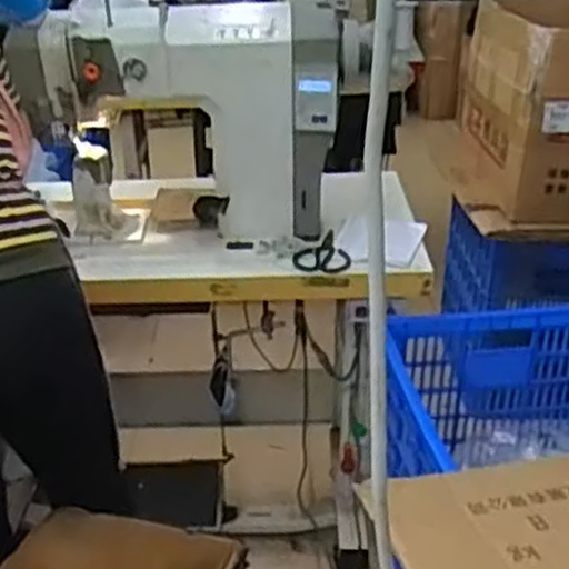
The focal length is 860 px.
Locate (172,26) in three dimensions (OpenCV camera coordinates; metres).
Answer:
(-0.192, -0.442, 1.487)

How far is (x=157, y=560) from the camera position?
132.0 cm

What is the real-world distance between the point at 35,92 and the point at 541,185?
121.3cm

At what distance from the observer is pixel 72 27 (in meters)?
1.461

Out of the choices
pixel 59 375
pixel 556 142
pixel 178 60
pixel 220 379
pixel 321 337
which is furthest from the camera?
pixel 556 142

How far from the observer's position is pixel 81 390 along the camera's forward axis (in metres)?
1.364

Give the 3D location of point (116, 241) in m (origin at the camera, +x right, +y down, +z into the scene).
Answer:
(-0.335, -0.085, 1.697)

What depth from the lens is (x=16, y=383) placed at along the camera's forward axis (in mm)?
1329

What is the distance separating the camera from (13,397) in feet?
4.373

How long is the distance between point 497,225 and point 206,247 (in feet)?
2.767

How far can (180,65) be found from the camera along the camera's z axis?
1.491 m

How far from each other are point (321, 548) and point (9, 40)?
1.218 metres

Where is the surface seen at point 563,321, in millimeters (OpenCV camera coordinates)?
(500, 68, 1566)

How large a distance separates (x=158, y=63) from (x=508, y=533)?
37.60 inches

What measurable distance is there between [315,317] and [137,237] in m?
0.420

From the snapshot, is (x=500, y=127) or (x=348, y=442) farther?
(x=500, y=127)

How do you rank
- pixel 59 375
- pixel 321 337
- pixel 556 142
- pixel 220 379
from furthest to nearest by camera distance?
pixel 556 142 > pixel 321 337 > pixel 220 379 > pixel 59 375

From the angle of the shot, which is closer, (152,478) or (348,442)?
(348,442)

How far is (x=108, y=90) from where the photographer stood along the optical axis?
1.503 metres

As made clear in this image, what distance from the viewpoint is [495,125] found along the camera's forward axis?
2.289 meters

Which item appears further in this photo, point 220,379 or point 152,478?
point 152,478

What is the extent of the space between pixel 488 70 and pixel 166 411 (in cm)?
122.0

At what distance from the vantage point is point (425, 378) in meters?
1.584
